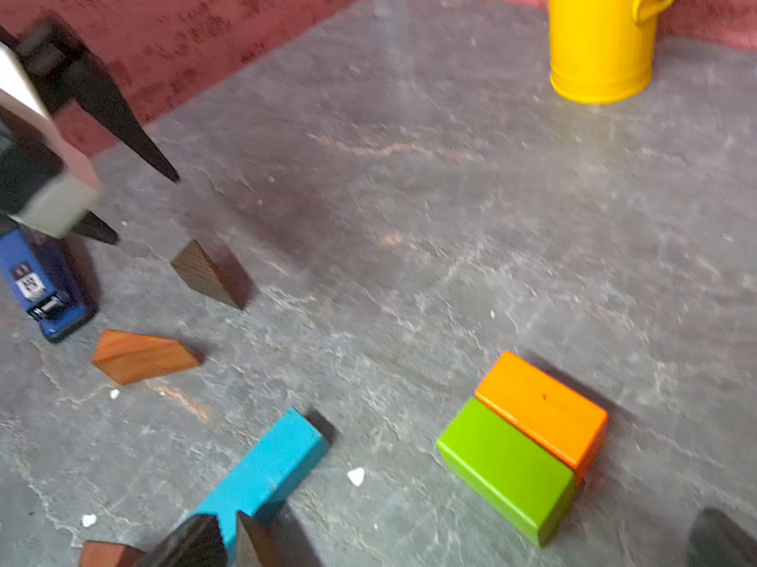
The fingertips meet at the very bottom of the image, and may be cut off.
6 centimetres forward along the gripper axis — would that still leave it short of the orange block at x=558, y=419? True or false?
true
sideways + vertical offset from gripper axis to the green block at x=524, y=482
0.033 metres right and 0.089 metres down
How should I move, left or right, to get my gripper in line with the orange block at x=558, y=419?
right
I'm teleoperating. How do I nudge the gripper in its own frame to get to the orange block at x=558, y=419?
0.052 metres right, 0.075 metres down and 0.116 metres forward
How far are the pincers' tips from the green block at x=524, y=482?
0.133 metres
